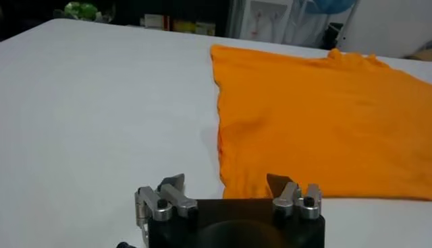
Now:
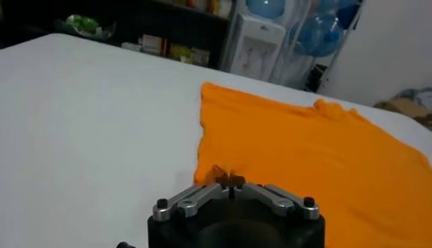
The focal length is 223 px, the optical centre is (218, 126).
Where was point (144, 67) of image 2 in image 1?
[151, 42]
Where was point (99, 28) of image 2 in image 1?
[99, 13]
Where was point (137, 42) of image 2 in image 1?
[139, 24]
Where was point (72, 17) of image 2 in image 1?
[70, 4]
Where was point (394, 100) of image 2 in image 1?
[419, 53]
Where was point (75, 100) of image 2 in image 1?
[84, 83]
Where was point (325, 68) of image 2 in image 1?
[341, 26]
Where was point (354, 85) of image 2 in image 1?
[374, 41]
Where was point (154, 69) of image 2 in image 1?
[161, 43]
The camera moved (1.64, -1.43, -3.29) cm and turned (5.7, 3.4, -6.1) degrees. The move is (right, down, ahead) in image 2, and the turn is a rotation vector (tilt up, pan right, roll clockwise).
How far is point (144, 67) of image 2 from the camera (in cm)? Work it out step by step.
In image 1: (151, 42)
Lens distortion: small
With the camera's turn undone = (151, 42) rotated by (-5.7, -3.4, 6.1) degrees = (147, 58)
Parallax in y = 58 - 67 = -9 px, too small to triangulate
Depth ≈ 58.2 cm
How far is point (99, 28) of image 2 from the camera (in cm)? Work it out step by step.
In image 1: (99, 13)
Lens distortion: small
With the camera's turn undone = (99, 13) rotated by (-5.7, -3.4, 6.1) degrees = (99, 24)
Parallax in y = 24 - 28 = -4 px, too small to triangulate
Depth ≈ 147.0 cm
